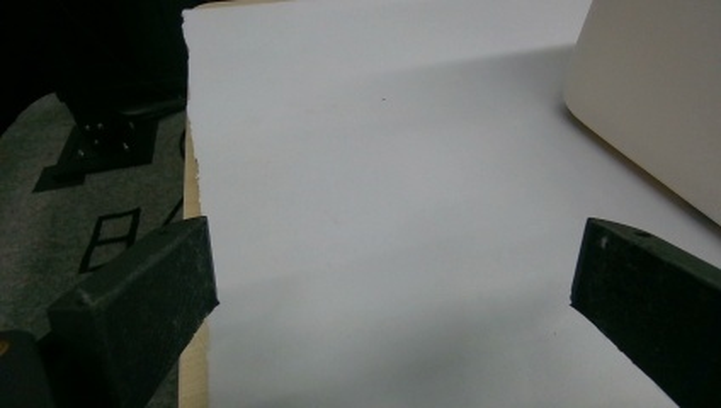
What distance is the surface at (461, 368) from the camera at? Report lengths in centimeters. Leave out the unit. 13.2
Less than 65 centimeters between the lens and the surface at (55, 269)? No.
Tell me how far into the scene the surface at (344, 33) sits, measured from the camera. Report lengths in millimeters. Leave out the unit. 319
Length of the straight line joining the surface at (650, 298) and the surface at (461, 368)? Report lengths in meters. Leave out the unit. 0.076
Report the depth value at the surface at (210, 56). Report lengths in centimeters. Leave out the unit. 29.0
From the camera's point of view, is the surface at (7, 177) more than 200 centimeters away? No.
